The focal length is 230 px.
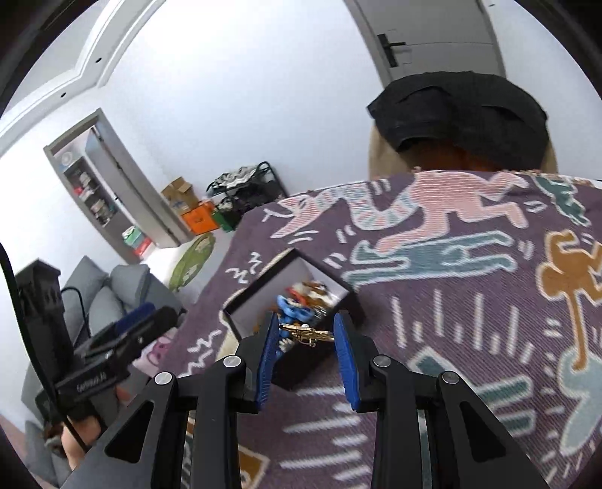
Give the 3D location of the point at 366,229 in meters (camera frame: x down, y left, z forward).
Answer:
(-0.044, -0.092, 0.337)

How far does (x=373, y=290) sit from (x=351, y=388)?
0.20 meters

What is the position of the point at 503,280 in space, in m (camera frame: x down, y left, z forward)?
(0.024, -0.219, 0.185)

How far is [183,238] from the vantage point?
8.586ft

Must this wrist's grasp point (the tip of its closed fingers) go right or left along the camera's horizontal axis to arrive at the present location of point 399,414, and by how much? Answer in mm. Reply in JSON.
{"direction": "right", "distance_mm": 26}

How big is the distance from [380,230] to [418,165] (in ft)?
0.94

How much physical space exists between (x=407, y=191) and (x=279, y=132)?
1.52 m

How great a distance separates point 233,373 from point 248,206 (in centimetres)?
197.0

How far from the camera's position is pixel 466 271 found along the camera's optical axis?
21.8 centimetres

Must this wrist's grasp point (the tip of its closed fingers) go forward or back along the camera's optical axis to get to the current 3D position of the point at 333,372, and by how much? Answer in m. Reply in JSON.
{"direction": "forward", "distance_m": 0.083}

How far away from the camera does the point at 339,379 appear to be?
0.20 m

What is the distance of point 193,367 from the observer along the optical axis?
282mm

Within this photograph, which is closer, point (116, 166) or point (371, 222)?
point (371, 222)

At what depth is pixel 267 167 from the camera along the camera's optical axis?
177.1cm

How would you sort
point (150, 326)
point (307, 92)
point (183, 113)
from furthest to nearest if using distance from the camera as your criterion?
point (183, 113) → point (307, 92) → point (150, 326)

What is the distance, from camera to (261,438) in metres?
0.18

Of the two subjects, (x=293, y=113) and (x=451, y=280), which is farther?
(x=293, y=113)

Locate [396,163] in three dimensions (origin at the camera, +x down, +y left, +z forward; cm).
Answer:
(-22.2, -21.4, 47.9)

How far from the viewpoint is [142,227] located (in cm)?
266.7

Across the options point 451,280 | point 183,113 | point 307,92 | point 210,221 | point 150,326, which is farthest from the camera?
point 210,221

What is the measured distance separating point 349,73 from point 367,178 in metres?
0.82

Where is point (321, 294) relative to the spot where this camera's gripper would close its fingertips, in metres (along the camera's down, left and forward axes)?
(0.007, -0.019, 0.148)

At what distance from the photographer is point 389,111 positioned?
43.7 cm

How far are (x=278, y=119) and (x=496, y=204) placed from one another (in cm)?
160.7

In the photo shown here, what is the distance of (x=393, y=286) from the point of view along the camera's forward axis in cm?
25.1

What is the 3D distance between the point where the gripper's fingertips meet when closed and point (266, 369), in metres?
0.05

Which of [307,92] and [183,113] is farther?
[183,113]
